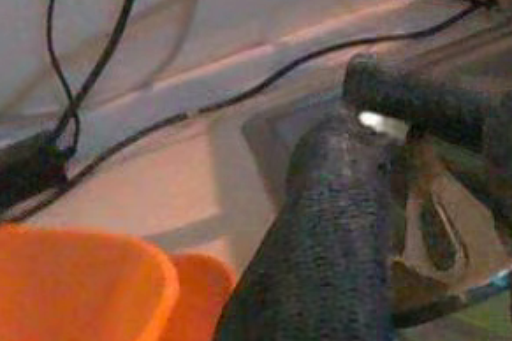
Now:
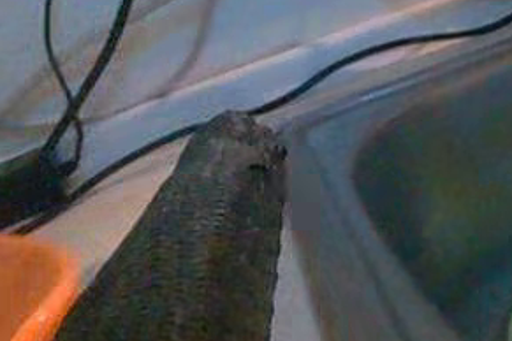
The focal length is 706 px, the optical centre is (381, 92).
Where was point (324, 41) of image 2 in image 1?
[287, 40]
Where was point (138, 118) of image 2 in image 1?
[125, 108]
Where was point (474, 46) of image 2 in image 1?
[418, 48]
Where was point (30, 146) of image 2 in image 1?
[28, 133]
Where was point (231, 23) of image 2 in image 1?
[207, 25]
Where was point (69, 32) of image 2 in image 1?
[68, 34]
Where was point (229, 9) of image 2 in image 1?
[206, 13]
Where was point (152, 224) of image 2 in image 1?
on the gripper
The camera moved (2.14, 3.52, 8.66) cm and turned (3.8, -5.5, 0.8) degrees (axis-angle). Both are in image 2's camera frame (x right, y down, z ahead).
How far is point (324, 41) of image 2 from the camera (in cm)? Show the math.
Match in image 1: (287, 40)
Lens distortion: small
With the camera's turn undone = (287, 40) rotated by (-3.8, 5.5, -0.8) degrees = (355, 88)
Shift in y = 88 − 41 = 47 px
Pixels from centre = 88 − 92 = -4 px
Depth = (focal length × move down − pixels from centre × move ahead) ÷ shift = (706 × 3.52 − (-4) × 8.66) ÷ 47 = (2485.12 − (-34.64)) ÷ 47 = 2519.76 ÷ 47 = 53.6 cm
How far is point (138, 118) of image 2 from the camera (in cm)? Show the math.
Match in image 1: (125, 108)
Lens distortion: small
With the camera's turn undone = (125, 108) rotated by (-3.8, 5.5, -0.8) degrees = (199, 157)
Shift in x = 199 − 138 = 61 px
Pixels from centre = 199 − 381 = -182 px
Depth = (focal length × move right − pixels from centre × move ahead) ÷ shift = (706 × 2.14 − (-182) × 8.66) ÷ 61 = (1510.84 − (-1576.12)) ÷ 61 = 3086.96 ÷ 61 = 50.6 cm
